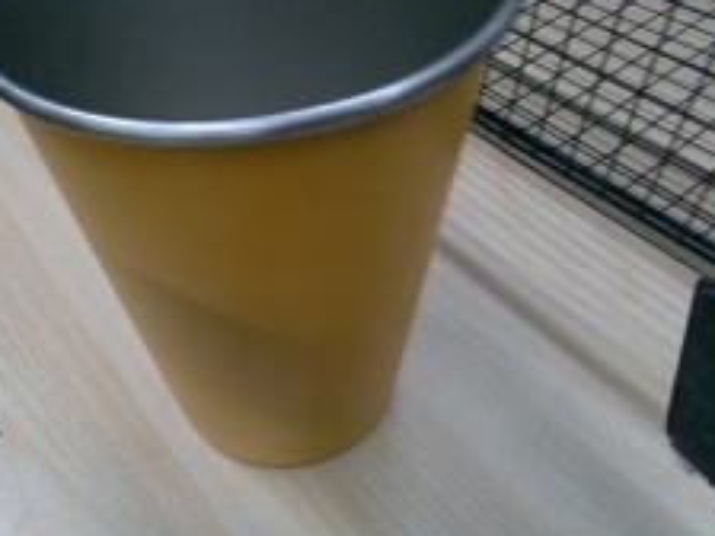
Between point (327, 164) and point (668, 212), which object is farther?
point (668, 212)

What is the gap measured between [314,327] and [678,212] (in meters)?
0.16

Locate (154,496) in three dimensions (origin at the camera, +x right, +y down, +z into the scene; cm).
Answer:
(-4.9, 5.5, 16.2)

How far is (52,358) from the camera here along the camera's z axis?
0.19 meters

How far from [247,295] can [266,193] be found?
24mm

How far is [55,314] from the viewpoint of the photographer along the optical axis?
0.643 feet

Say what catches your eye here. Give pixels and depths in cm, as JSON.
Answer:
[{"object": "cup", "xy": [266, 164], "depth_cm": 8.4}]

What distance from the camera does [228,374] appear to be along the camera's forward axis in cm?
13.1

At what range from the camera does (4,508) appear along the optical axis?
0.516 feet

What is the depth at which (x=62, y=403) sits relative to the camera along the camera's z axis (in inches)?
6.96

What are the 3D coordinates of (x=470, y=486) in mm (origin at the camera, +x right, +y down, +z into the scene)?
(26, 51, 169)

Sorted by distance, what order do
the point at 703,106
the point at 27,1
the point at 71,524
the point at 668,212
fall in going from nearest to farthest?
the point at 27,1
the point at 71,524
the point at 668,212
the point at 703,106

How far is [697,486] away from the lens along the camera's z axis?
17.2cm

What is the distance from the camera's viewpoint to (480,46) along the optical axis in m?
0.09

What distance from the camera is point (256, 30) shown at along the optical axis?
0.506 ft

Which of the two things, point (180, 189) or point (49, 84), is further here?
point (49, 84)

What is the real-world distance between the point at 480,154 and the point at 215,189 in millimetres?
174

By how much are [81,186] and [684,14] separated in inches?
11.65
